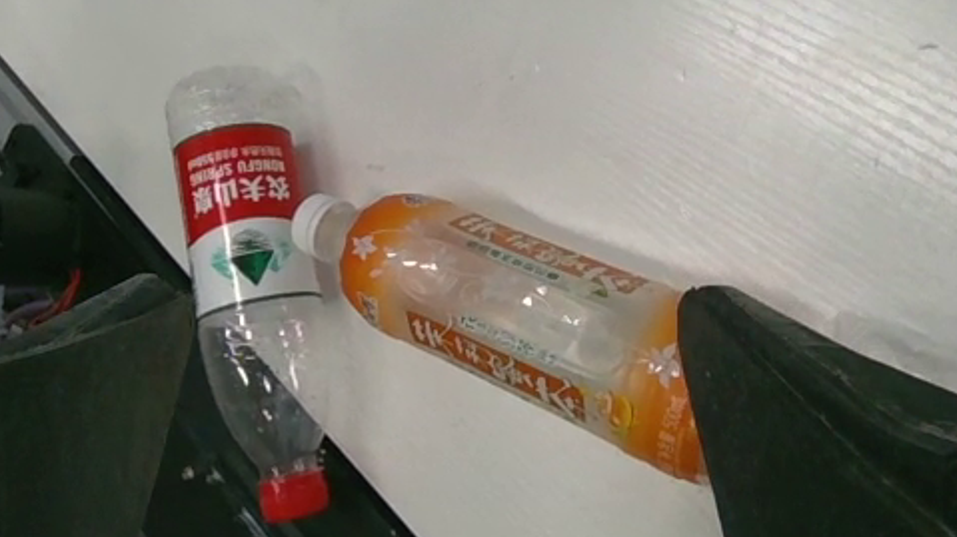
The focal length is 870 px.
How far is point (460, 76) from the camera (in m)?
0.426
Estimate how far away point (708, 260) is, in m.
0.352
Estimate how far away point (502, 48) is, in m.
0.415
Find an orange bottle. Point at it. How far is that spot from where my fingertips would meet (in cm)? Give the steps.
Where the fingertips would meet: pixel (430, 290), depth ≈ 14.9 cm
Orange bottle: pixel (548, 322), depth ≈ 32.0 cm
Forward = object depth − fingertip depth = 32.0 − 14.9 = 17.1 cm
Right of the fingertips ≈ 4.1 cm
Down from the fingertips ≈ 3.3 cm
Distance = √(forward² + right² + down²) = √(17.1² + 4.1² + 3.3²) = 17.9 cm
